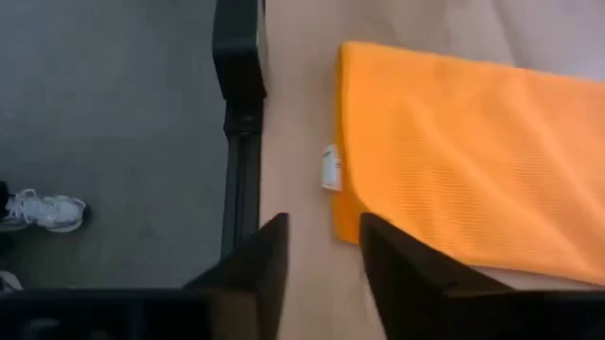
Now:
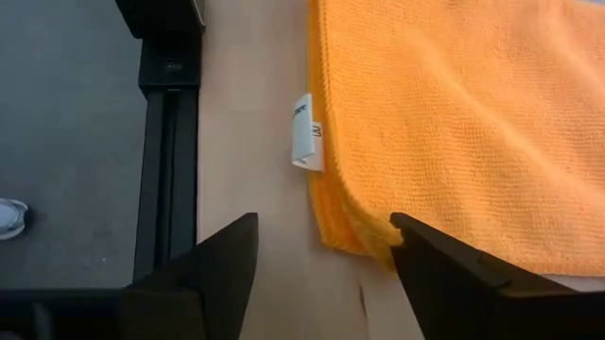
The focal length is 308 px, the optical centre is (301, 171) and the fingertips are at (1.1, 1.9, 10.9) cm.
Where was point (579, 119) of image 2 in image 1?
[528, 162]
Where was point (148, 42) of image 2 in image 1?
[231, 102]
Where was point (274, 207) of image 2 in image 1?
[306, 213]
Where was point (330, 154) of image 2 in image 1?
[348, 179]
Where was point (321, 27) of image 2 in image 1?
[343, 92]
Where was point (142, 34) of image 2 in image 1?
[227, 97]
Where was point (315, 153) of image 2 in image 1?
[336, 180]
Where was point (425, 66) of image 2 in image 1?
[417, 121]
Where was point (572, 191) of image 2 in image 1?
[513, 211]
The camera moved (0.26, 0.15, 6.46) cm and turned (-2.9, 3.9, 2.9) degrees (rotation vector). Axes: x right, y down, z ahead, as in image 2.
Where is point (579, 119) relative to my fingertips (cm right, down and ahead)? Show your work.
Match in image 1: (528, 162)
Lens distortion: small
Corrected for the turn = (528, 162) rotated by (2.9, -3.9, -2.9) degrees = (497, 137)
Shift in x = 497 - 579 = -82 px
Pixels from centre = 497 - 301 = 196 px
Depth = (focal length * move right - pixels from centre * move ahead) / shift = (308 * 0.26 - 196 * 6.46) / (-82) = (80.08 - 1266.16) / (-82) = -1186.08 / (-82) = 14.5 cm
Right of the camera ~ 13.3 cm
Down from the camera ~ -2.5 cm
From the fingertips = (right, down, depth) - fingertips = (13.3, -2.5, 14.5) - (1.1, 1.9, 10.9) = (12.2, -4.4, 3.6) cm
Between the fingers? no
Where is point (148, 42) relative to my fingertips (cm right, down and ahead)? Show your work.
Match in image 1: (231, 102)
Lens distortion: small
Corrected for the turn = (231, 102) rotated by (2.9, -3.9, -2.9) degrees = (204, 88)
Shift in x = 204 - 148 = 56 px
Pixels from centre = 204 - 301 = -97 px
Depth = (focal length * move right - pixels from centre * move ahead) / shift = (308 * 0.26 - (-97) * 6.46) / 56 = (80.08 - (-626.62)) / 56 = 706.7 / 56 = 12.6 cm
Right of the camera = (x - centre x) * depth / focal length = (148 - 301) * 12.6 / 308 = -6.3 cm
Down from the camera = (y - centre y) * depth / focal length = (42 - 171) * 12.6 / 308 = -5.3 cm
From the fingertips = (right, down, depth) - fingertips = (-6.3, -5.3, 12.6) - (1.1, 1.9, 10.9) = (-7.4, -7.2, 1.7) cm
Between the fingers? no
